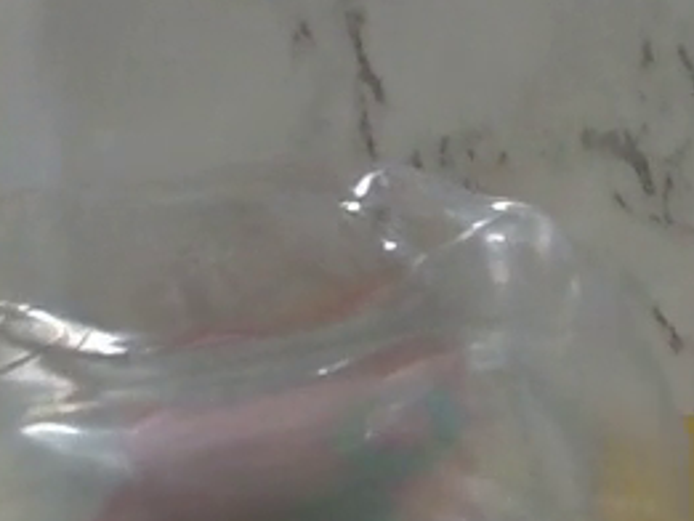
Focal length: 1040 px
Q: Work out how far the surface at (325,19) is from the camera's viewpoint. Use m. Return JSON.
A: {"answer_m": 0.091}
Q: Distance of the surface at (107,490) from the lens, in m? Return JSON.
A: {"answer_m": 0.071}
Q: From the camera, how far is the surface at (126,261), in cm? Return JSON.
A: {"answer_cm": 8.8}
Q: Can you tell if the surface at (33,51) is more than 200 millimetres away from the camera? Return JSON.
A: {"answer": false}
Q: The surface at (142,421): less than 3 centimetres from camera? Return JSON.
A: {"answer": false}
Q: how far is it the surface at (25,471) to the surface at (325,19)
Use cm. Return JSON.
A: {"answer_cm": 4.5}
